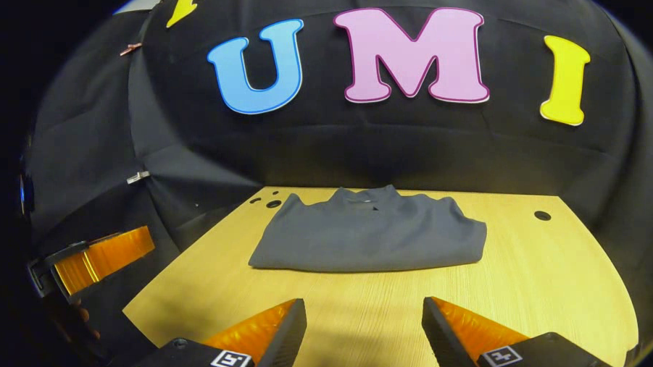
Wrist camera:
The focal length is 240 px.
the grey collared garment at pixel 370,240 camera distance: 49.3 centimeters
depth of the point at 322,70: 53.8 centimeters
distance from camera to the wooden table at pixel 363,343: 25.8 centimeters
distance the point at 483,176 to the wooden table at pixel 363,343: 62.1 centimeters
true distance the point at 490,353 to the grey collared garment at pixel 370,240: 44.8 centimeters
nearest to cam (the point at 483,176|the point at 304,181): the point at 483,176
depth at the point at 202,221: 94.1 centimeters
